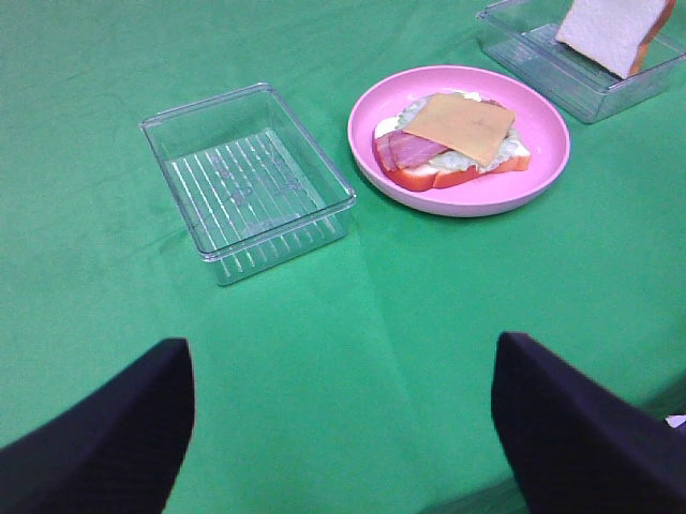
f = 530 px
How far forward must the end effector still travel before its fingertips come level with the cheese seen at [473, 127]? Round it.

In the gripper's forward direction, the gap from the tips to the cheese seen at [473, 127] measures 41 cm.

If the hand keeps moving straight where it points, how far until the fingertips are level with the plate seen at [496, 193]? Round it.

Along where the gripper points, the separation between its tips and the plate seen at [496, 193] is 37 cm.

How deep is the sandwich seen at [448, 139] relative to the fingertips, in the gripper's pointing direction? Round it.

Projected onto the approach axis, the distance from the fingertips to the sandwich seen at [448, 139] comes to 40 cm.

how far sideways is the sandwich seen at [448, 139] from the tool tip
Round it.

The off-center distance of the sandwich seen at [448, 139] from the gripper centerline is 11 cm to the right.

